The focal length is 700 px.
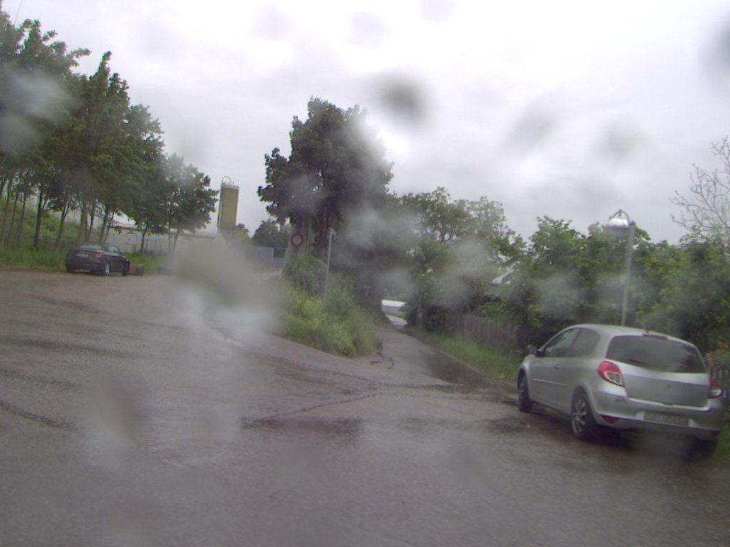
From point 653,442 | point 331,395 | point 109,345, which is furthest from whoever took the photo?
point 109,345

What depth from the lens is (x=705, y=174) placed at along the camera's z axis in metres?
26.0

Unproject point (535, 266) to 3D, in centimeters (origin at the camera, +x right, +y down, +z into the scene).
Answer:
(442, -16, 1837)

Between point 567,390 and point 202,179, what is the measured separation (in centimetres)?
5319

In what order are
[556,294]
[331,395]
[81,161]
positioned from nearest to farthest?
1. [331,395]
2. [556,294]
3. [81,161]

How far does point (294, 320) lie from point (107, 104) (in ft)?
79.7

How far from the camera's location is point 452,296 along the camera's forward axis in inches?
1145

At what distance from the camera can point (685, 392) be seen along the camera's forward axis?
8564 millimetres

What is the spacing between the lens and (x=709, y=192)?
2636 centimetres

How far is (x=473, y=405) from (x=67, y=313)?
28.9 ft

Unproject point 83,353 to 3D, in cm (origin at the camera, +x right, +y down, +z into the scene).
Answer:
(-408, 112, 991)

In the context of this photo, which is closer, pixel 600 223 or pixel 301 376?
pixel 301 376

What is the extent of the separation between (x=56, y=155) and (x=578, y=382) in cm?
3508

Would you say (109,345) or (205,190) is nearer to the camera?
(109,345)

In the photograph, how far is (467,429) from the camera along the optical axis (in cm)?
855

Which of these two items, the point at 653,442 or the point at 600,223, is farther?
the point at 600,223

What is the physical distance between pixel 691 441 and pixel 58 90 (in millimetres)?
27402

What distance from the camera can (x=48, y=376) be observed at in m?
7.83

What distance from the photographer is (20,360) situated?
852 cm

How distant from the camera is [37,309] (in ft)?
47.2

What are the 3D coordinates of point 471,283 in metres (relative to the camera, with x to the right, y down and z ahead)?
(4.33, 0.39, 28.68)

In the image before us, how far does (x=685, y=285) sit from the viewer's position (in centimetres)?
1122

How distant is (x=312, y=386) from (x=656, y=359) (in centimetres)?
476
